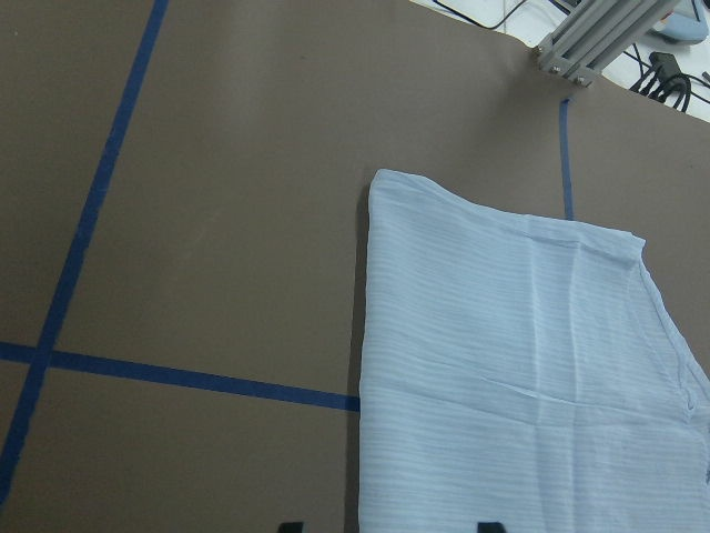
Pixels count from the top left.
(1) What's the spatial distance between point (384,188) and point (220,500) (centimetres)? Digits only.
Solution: 26.1
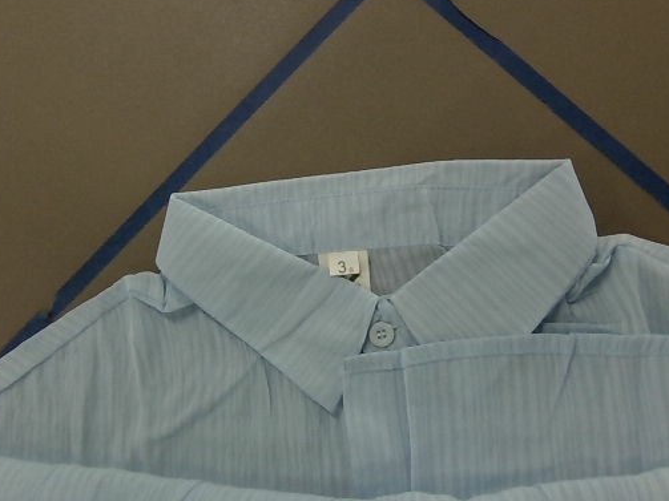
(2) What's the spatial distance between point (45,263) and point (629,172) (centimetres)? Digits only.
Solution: 30.5
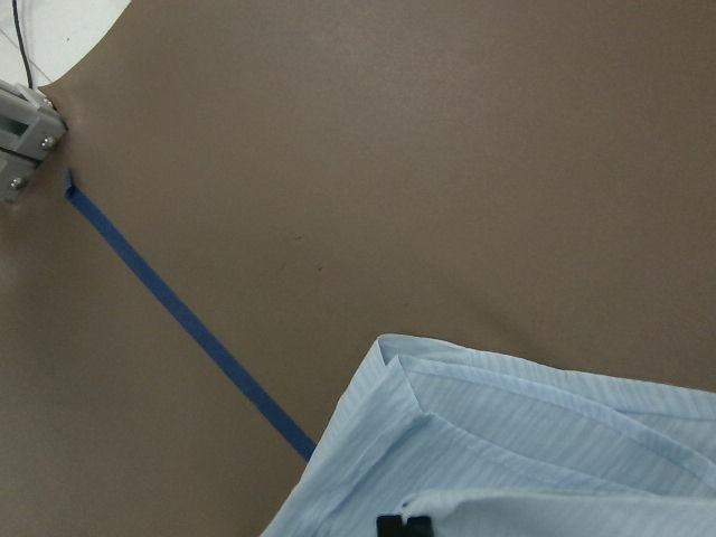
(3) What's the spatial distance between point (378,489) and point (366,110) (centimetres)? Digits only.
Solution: 19.7
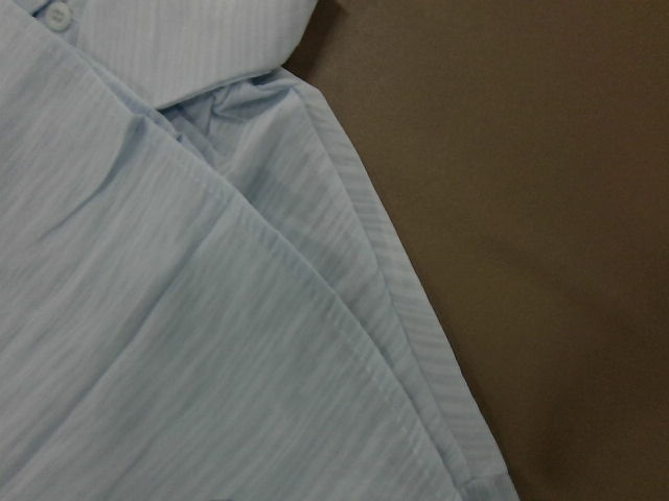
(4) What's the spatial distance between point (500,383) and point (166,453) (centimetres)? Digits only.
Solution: 11.8
